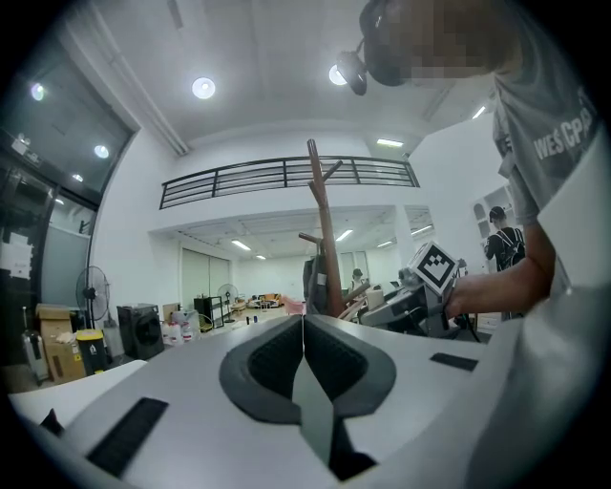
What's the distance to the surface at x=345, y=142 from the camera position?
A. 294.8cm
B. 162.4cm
A. 294.8cm
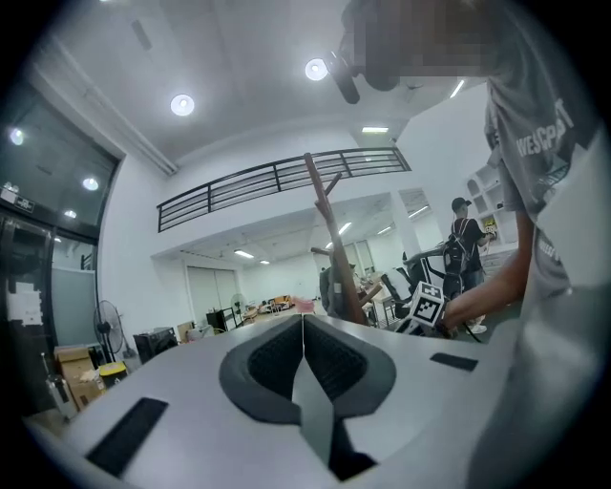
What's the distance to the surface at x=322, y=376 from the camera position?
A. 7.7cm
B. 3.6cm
A. 7.7cm
